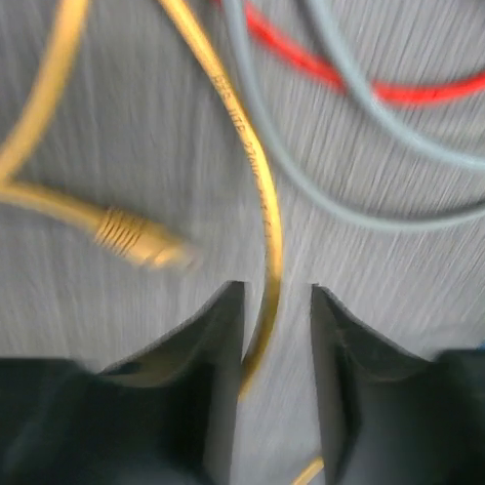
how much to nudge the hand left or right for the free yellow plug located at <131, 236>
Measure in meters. 0.058 meters left
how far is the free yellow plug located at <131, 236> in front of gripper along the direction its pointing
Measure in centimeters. About 2.2 centimeters
